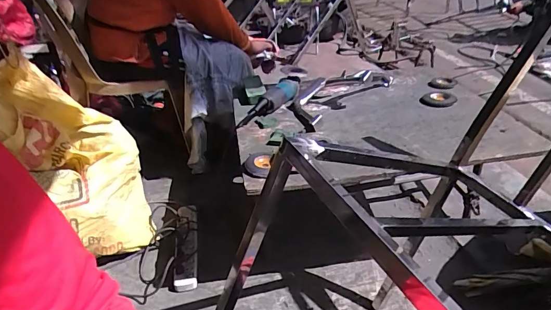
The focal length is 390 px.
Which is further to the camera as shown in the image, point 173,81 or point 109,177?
point 173,81

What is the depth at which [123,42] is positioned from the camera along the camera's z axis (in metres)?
1.32

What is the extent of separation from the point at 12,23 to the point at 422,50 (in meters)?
2.33

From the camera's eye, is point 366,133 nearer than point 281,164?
No

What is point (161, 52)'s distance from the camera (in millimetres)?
1332

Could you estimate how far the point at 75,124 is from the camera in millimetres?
1327

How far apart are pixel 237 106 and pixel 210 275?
0.55 meters

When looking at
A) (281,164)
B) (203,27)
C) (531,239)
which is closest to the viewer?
(281,164)

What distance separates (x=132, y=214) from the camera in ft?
3.93

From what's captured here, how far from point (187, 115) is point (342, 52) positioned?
65.17 inches

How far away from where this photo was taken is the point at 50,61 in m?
2.17

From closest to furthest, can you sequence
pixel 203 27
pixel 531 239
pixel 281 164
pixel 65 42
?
pixel 281 164
pixel 531 239
pixel 65 42
pixel 203 27

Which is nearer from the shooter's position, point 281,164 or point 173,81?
point 281,164

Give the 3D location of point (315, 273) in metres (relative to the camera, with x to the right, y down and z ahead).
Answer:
(0.118, 0.352, 1.152)

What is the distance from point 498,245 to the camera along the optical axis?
3.733 feet

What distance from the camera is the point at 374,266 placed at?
1.14 m

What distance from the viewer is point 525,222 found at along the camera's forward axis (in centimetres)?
68.1

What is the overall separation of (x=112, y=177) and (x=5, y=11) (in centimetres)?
108.0

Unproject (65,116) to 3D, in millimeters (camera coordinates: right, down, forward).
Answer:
(-710, -132, 1311)

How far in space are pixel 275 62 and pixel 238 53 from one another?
31.3 cm

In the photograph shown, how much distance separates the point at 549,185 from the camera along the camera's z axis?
5.846 feet

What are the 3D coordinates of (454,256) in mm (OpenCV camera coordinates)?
(549, 310, 1182)

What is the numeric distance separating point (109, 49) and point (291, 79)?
0.66m
